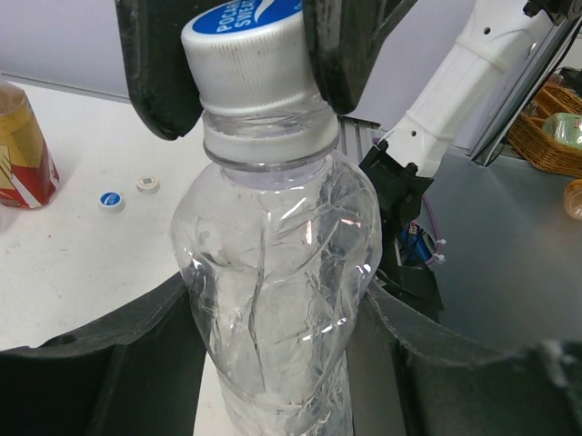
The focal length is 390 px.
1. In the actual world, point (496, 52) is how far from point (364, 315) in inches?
15.3 in
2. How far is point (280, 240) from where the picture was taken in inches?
3.6 in
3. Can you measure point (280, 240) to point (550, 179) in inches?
34.8 in
